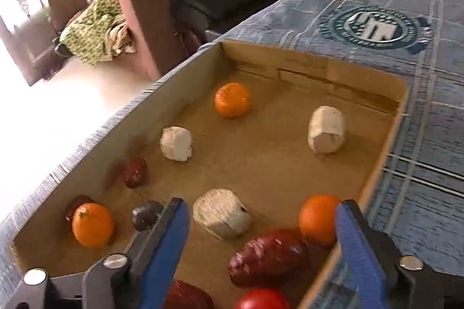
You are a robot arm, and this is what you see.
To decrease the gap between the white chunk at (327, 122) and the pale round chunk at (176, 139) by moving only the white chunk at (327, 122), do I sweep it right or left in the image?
Left.
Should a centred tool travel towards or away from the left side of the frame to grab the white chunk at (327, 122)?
Away from.
